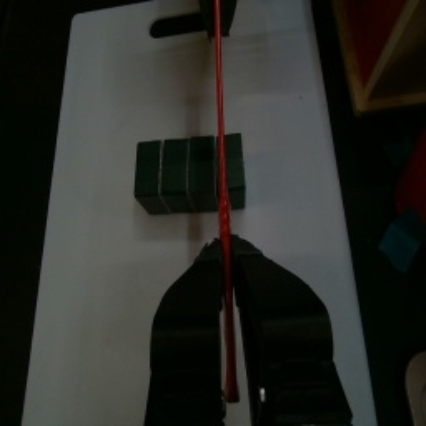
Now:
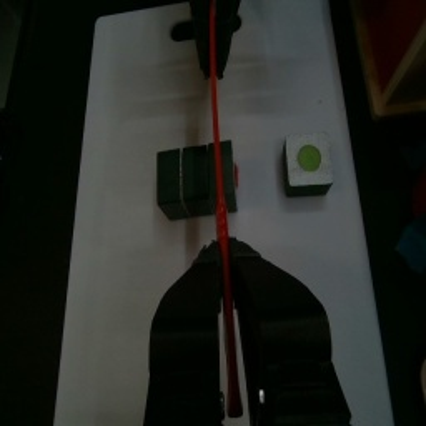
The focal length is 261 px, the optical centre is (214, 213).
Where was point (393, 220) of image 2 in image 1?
[376, 217]
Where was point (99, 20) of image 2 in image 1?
[75, 17]
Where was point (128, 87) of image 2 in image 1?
[106, 83]
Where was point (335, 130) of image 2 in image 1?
[317, 126]
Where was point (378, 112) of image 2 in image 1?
[360, 107]
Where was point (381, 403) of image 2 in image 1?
[364, 408]
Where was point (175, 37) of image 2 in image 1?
[154, 34]
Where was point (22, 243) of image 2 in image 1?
out of view
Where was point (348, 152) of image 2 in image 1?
[330, 148]
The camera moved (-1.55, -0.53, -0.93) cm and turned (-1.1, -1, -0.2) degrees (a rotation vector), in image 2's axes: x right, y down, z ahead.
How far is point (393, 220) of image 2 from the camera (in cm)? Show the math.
In image 1: (376, 217)
Lens distortion: small
Corrected for the turn = (376, 217) rotated by (1.1, 1, 0.2) degrees = (382, 213)
Disparity in x = 382 - 393 = -11 px
Pixels from centre = 382 - 214 = 168 px
Depth = (focal length * move right - pixels from centre * move ahead) / disparity = (261 * (-1.55) - 168 * (-0.93)) / (-11) = (-404.55 - (-156.24)) / (-11) = -248.31 / (-11) = 22.6 cm
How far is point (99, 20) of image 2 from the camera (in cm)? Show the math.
In image 1: (75, 17)
Lens distortion: small, but non-square pixels can throw off triangulation
Depth by eye ≈ 31.4 cm
